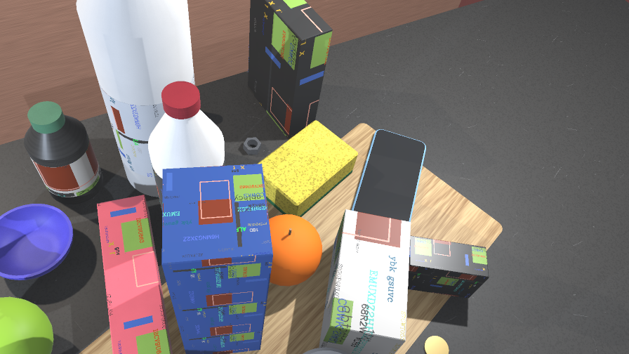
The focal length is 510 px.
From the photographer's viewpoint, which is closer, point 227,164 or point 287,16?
point 287,16

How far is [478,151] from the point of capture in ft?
2.27

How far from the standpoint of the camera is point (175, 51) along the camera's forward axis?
17.22 inches

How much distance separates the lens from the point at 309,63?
567 millimetres

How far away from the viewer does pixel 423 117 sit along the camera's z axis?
716mm

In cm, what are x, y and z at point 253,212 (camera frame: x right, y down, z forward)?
(-4.2, 2.4, 35.2)

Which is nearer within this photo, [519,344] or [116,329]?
[116,329]

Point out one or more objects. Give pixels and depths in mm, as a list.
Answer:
- phone (390, 176): 640 mm
- bottle (62, 154): 507 mm
- sponge (306, 169): 590 mm
- box (217, 256): 330 mm

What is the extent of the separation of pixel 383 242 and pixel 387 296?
5.5 cm

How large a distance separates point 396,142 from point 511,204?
164mm

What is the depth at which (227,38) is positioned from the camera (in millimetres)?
1011

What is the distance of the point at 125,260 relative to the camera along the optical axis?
1.655 ft

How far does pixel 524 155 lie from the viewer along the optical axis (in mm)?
699

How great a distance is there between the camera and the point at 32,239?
1.768 feet

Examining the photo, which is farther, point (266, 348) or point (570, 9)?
point (570, 9)

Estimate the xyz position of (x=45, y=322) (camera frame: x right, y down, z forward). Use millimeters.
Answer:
(-236, 128, 453)

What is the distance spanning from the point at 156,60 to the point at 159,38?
2.1cm

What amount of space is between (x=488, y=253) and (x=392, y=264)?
17.0 centimetres
